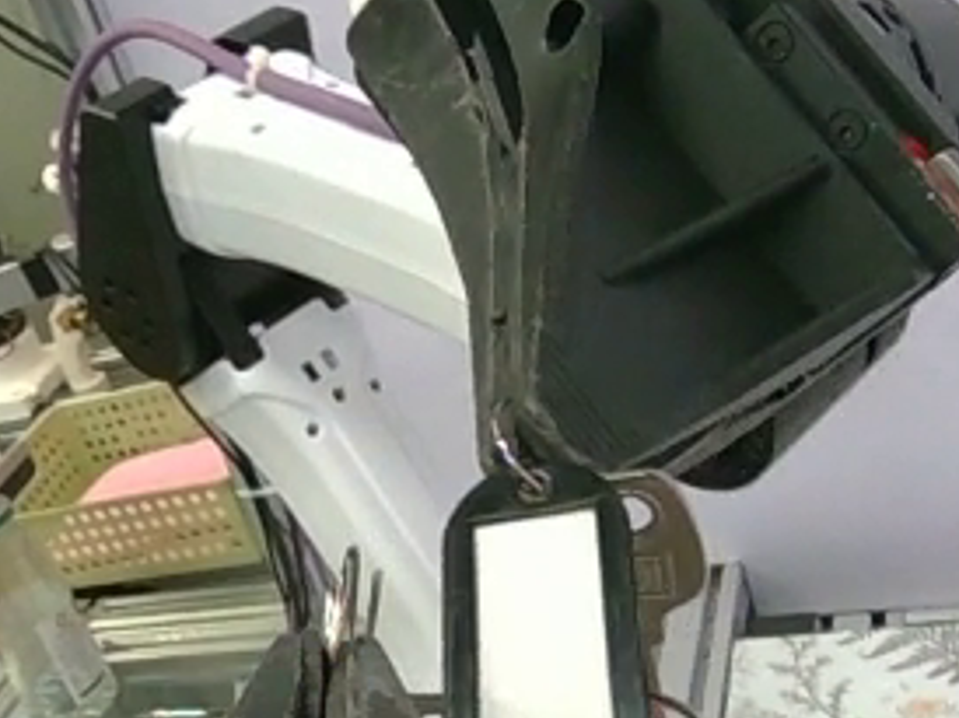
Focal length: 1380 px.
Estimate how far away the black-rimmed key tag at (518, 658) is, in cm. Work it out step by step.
Real size ≈ 2.2 cm
Edge pixels: (446, 658), (642, 658)
Apparent size = 642 − 446 = 196 px
Depth = focal length × real size ÷ apparent size = 1380 × 2.2 ÷ 196 = 15.5 cm
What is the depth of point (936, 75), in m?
0.28
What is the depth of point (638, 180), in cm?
20.5
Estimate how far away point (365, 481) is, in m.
0.55
